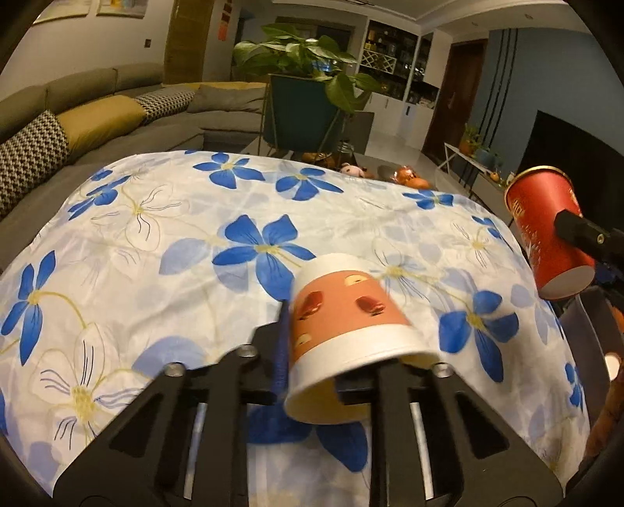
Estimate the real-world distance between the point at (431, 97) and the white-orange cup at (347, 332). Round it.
Approx. 474 centimeters.

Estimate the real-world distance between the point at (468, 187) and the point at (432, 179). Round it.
Approx. 50 centimeters.

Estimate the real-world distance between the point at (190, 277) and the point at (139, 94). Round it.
Approx. 200 centimeters.

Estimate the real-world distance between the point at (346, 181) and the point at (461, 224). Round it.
Approx. 19 centimeters.

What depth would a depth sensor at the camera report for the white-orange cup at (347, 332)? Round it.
Approx. 8 centimeters.

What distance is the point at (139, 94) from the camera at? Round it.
Approx. 118 centimeters.

